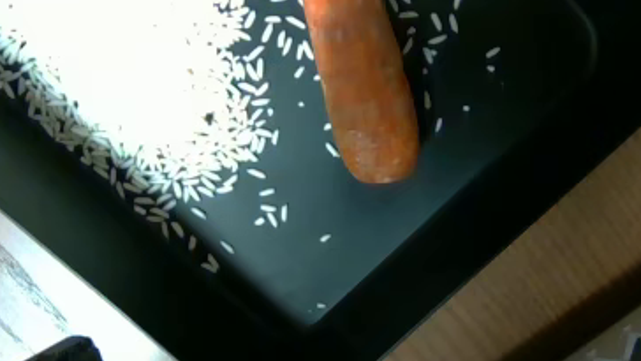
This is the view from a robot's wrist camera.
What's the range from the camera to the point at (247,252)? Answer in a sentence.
The z-distance from the camera to the point at (247,252) is 21.8 centimeters.

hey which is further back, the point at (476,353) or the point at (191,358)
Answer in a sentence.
Comparing the point at (191,358) and the point at (476,353), the more distant object is the point at (476,353).

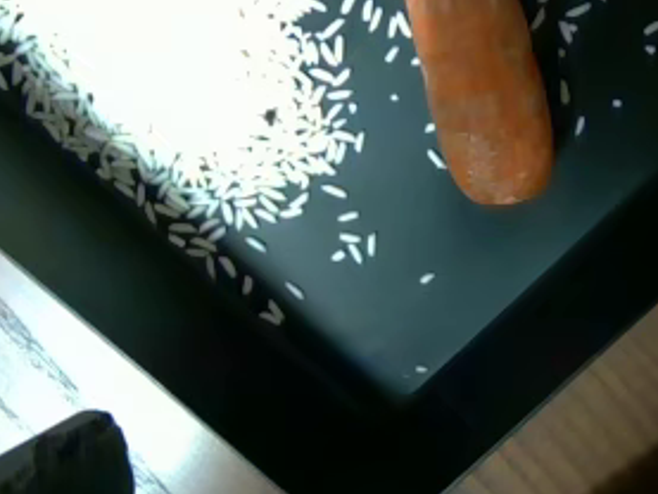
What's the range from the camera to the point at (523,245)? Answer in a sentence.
The z-distance from the camera to the point at (523,245) is 20.9 centimeters.

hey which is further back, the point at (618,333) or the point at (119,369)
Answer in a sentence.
Comparing the point at (119,369) and the point at (618,333), the more distant object is the point at (119,369).

